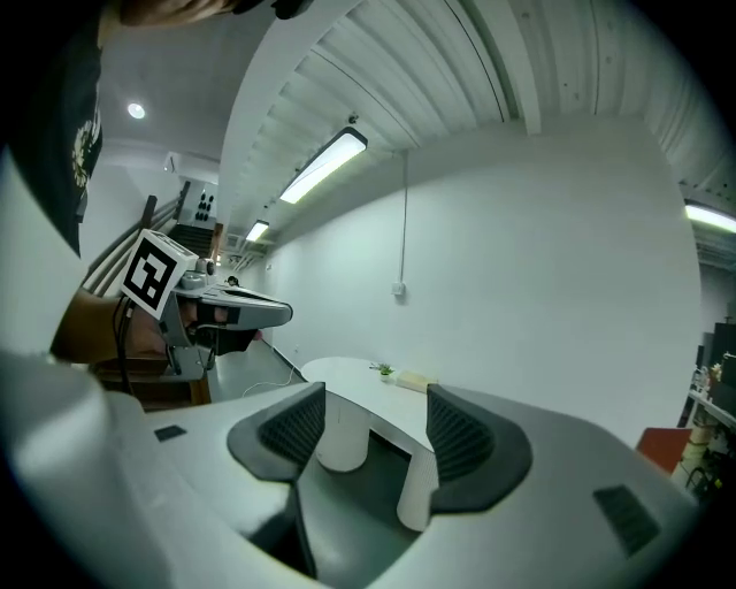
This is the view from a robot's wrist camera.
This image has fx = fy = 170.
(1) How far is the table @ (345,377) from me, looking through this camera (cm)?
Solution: 95.3cm
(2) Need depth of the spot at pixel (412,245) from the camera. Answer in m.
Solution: 1.191m
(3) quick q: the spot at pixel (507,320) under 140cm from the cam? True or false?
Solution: true
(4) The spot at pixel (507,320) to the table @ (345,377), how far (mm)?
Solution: 951mm
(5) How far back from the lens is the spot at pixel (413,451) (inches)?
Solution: 39.4in
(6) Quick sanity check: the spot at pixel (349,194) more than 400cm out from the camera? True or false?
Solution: false
